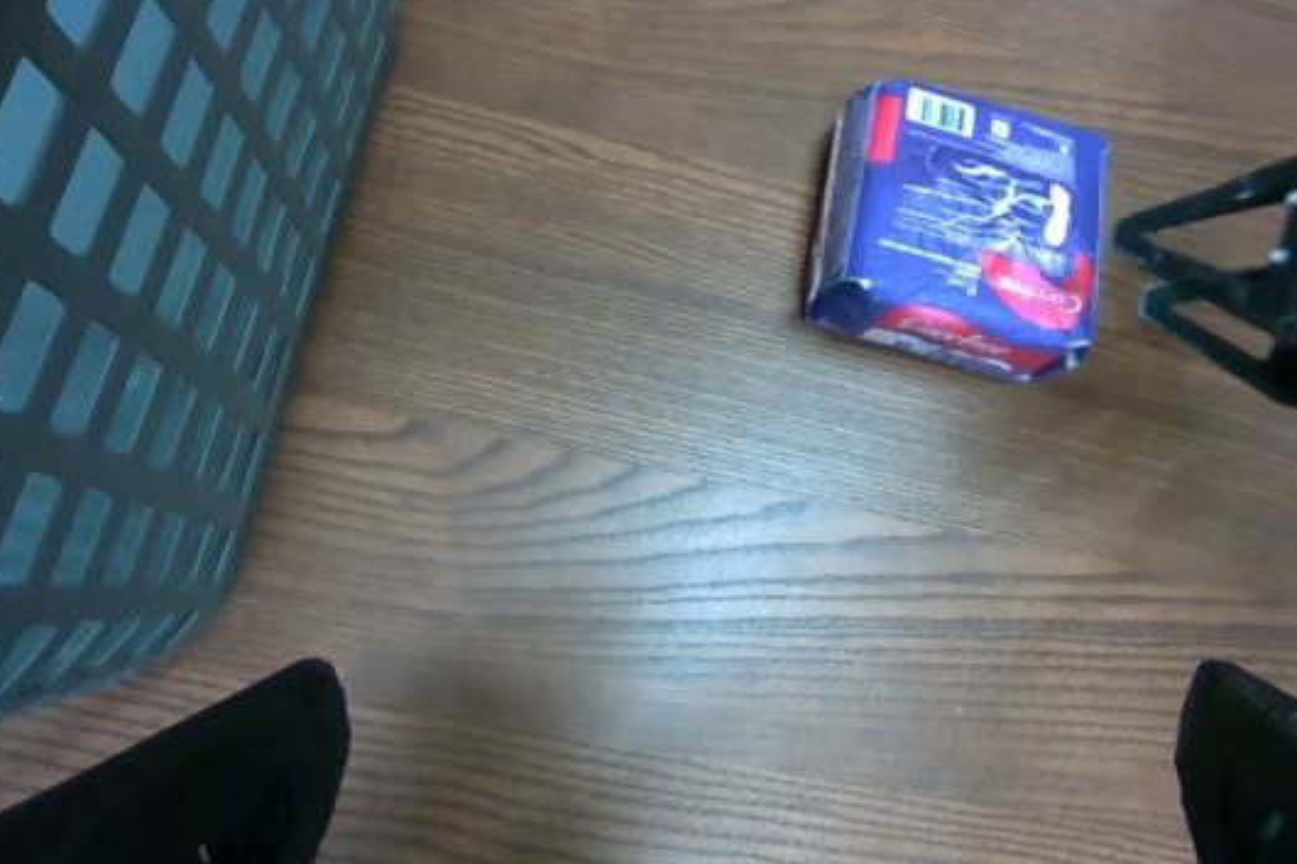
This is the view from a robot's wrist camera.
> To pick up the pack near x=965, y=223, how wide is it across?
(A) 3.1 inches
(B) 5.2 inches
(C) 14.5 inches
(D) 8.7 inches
(B) 5.2 inches
